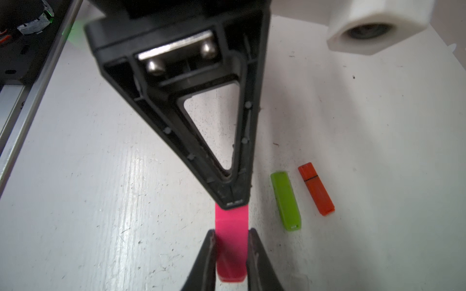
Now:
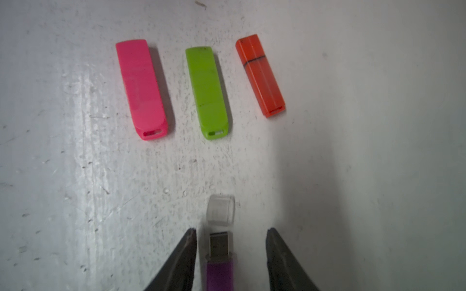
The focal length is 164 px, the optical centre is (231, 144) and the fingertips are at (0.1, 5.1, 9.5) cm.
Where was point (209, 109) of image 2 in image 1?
[288, 211]
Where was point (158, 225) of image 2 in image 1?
out of view
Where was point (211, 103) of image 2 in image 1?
[289, 207]
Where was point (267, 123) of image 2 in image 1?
[323, 219]
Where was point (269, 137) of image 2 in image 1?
[326, 229]
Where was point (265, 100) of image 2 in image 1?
[321, 204]
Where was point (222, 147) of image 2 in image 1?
[295, 236]
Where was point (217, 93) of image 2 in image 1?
[292, 201]
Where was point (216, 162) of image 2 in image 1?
[293, 247]
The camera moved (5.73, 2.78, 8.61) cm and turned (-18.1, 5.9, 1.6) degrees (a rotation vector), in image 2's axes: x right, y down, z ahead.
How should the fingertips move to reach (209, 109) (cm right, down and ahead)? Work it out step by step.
Same point in image 1: (288, 211)
Lens distortion: small
With the camera's turn undone = (288, 211) rotated by (18.1, -5.9, -1.6) degrees = (267, 154)
Shift in x = 267 - 209 = 58 px
Pixels from centre = 267 - 231 = 36 px
Depth = (focal length * move right - pixels from centre * move ahead) / shift = (164 * 5.73 - 36 * 8.61) / 58 = (939.72 - 309.96) / 58 = 629.76 / 58 = 10.9 cm
Right of the camera = (x - centre x) * depth / focal length = (209 - 231) * 10.9 / 164 = -1.5 cm
Down from the camera = (y - centre y) * depth / focal length = (109 - 144) * 10.9 / 164 = -2.3 cm
Offset = (right, down, depth) - fingertips = (-1.5, -2.3, 10.9) - (0.1, 5.1, 9.5) = (-1.6, -7.4, 1.4) cm
Would the fingertips close on that exact spot? no
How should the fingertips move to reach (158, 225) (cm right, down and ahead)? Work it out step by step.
Same point in image 1: out of view, so can't triangulate
Depth: about 10.2 cm
Right of the camera: about -4.6 cm
Down from the camera: about 4.7 cm
Offset = (right, down, depth) - fingertips = (-4.6, 4.7, 10.2) - (0.1, 5.1, 9.5) = (-4.7, -0.4, 0.7) cm
Would the fingertips close on that exact spot? maybe
